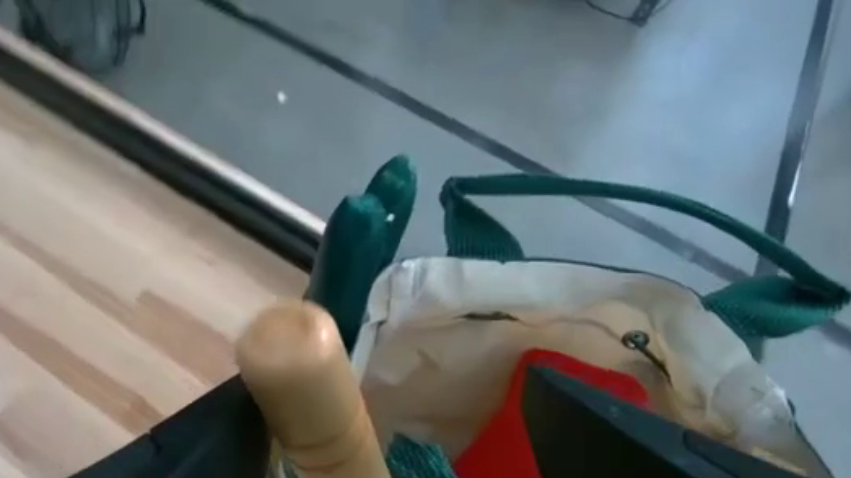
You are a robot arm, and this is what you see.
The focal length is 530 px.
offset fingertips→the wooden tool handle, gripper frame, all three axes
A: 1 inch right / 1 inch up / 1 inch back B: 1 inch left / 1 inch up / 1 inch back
B
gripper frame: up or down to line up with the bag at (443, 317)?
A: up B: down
B
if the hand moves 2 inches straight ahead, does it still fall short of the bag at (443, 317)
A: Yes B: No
A
